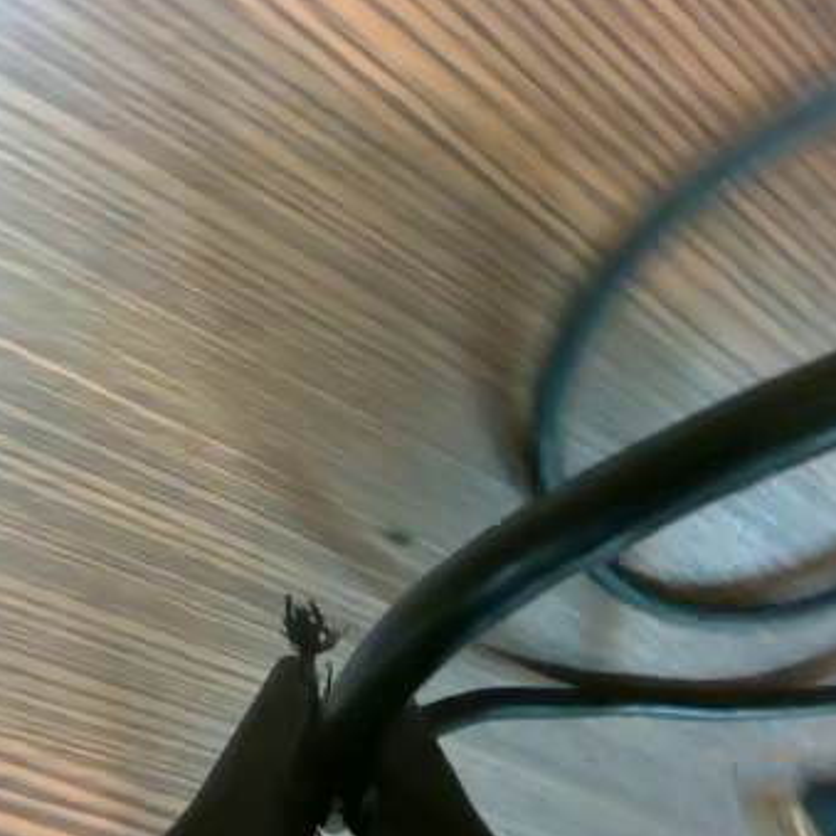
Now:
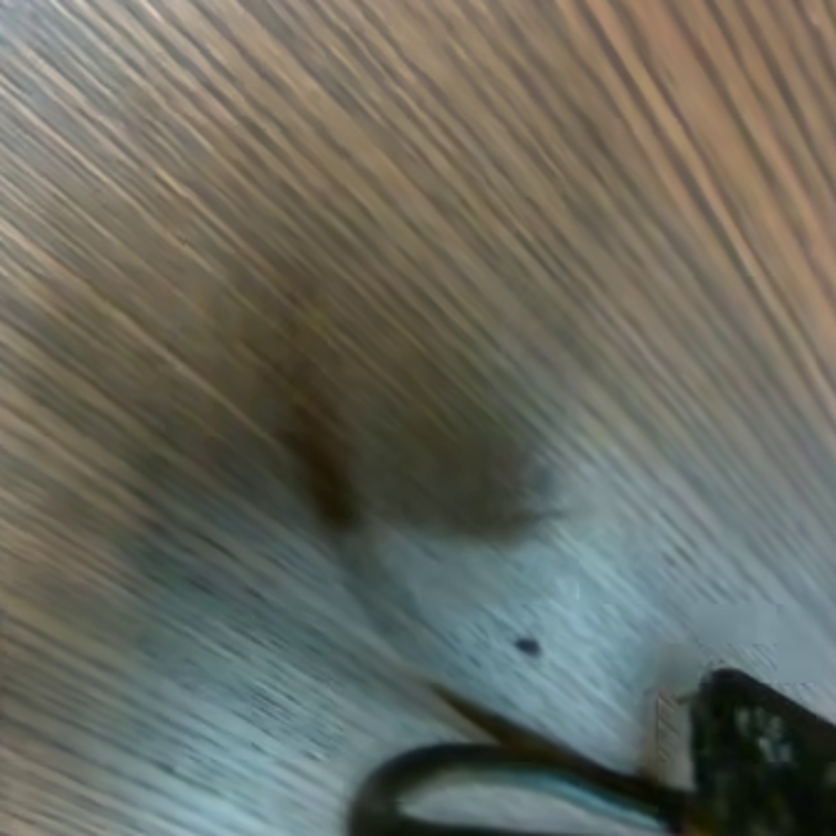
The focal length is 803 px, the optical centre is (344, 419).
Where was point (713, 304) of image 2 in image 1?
[466, 212]
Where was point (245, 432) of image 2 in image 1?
[90, 396]
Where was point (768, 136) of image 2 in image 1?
[467, 61]
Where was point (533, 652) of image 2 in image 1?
[403, 540]
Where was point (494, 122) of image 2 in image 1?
[216, 106]
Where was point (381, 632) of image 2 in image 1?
[258, 542]
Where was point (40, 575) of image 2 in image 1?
out of view
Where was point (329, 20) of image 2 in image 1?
[55, 61]
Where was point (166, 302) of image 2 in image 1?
out of view
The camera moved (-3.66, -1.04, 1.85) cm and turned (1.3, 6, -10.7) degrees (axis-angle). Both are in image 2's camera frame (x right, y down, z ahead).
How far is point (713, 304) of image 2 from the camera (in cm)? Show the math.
Match in image 1: (466, 212)
Lens distortion: small
With the camera's turn undone = (466, 212) rotated by (-1.3, -6, 10.7) degrees = (415, 252)
Disparity in x = 415 - 713 = -298 px
Pixels from centre = 415 - 344 = 71 px
Depth = (focal length * move right - pixels from centre * move ahead) / disparity = (803 * (-3.66) - 71 * 1.85) / (-298) = (-2938.98 - 131.35) / (-298) = -3070.33 / (-298) = 10.3 cm
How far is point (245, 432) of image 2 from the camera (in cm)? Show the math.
Match in image 1: (90, 396)
Lens distortion: small
With the camera's turn undone = (90, 396) rotated by (-1.3, -6, 10.7) degrees = (2, 357)
Disparity in x = 2 - 245 = -243 px
Pixels from centre = 2 - 344 = -342 px
Depth = (focal length * move right - pixels from centre * move ahead) / disparity = (803 * (-3.66) - (-342) * 1.85) / (-243) = (-2938.98 - (-632.7)) / (-243) = -2306.28 / (-243) = 9.5 cm
